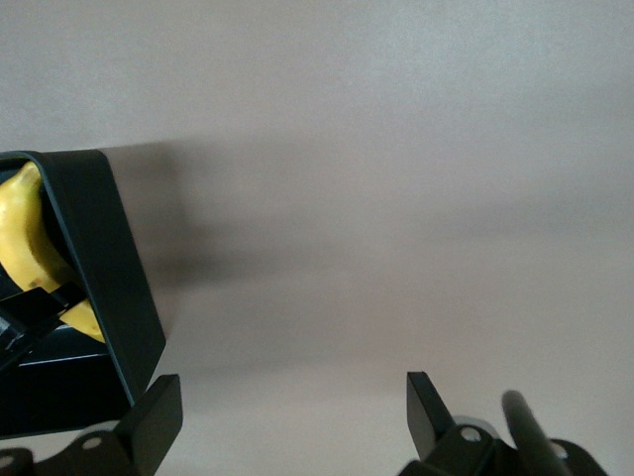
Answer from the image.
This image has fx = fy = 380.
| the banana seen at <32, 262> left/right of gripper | Left. |
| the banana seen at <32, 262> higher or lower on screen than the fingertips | Higher. |
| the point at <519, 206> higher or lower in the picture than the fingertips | Higher. |
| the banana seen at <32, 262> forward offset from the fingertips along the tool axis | 6 in. |
